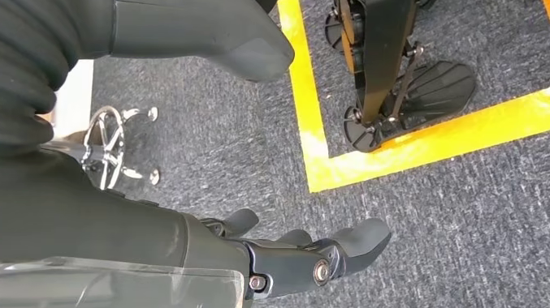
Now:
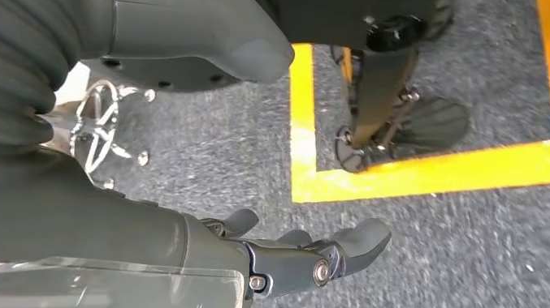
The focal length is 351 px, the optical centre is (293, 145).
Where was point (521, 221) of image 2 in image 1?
[546, 169]
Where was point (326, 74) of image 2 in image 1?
[325, 61]
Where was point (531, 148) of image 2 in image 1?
[544, 94]
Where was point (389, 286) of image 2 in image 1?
[422, 259]
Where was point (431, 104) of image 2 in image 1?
[435, 68]
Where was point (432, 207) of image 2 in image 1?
[453, 171]
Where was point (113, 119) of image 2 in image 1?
[120, 143]
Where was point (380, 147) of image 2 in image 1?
[391, 119]
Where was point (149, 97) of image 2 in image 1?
[153, 116]
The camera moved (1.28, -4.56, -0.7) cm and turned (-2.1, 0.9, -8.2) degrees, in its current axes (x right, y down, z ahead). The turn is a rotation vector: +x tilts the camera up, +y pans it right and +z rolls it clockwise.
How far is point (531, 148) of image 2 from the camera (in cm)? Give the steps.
Match in image 1: (544, 94)
Lens distortion: small
Corrected for the turn = (544, 94) rotated by (2.1, -0.9, 8.2) degrees = (542, 117)
Parallax in y = 117 - 148 = -31 px
Pixels from centre = 117 - 145 = -28 px
Depth = (focal length * move down - pixels from centre * move ahead) / parallax = (351 * (-4.56) - (-28) * (-0.7)) / (-31) = (-1600.56 - 19.6) / (-31) = -1620.16 / (-31) = 52.3 cm
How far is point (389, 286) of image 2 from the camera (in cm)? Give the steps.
Match in image 1: (422, 259)
Lens distortion: small
Corrected for the turn = (422, 259) rotated by (2.1, -0.9, 8.2) degrees = (398, 261)
Parallax in y = 261 - 286 = -25 px
Pixels from centre = 261 - 145 = 116 px
Depth = (focal length * move down - pixels from centre * move ahead) / parallax = (351 * (-4.56) - 116 * (-0.7)) / (-25) = (-1600.56 - (-81.2)) / (-25) = -1519.36 / (-25) = 60.8 cm
